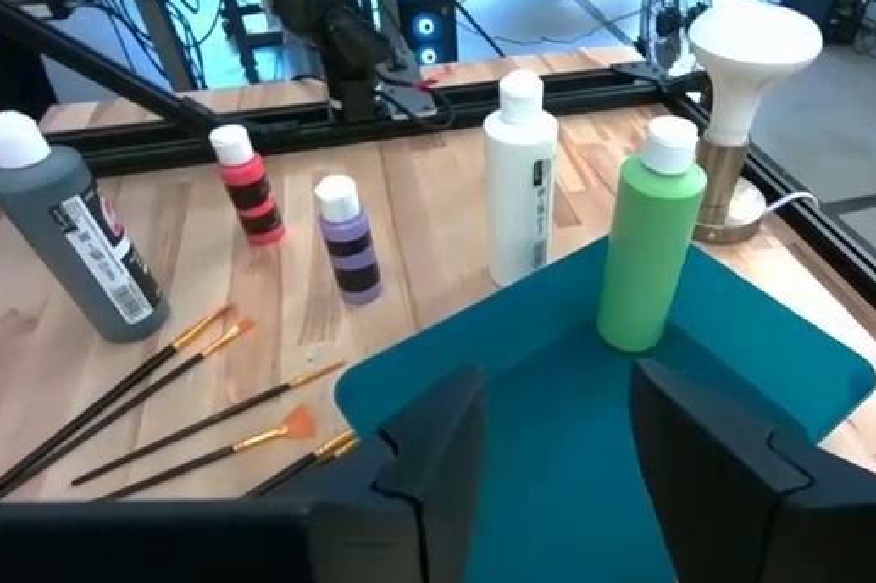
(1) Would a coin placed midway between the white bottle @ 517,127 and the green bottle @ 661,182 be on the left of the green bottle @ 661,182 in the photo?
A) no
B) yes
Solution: B) yes
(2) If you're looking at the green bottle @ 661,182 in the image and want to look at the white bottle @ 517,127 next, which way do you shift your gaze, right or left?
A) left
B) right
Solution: A) left
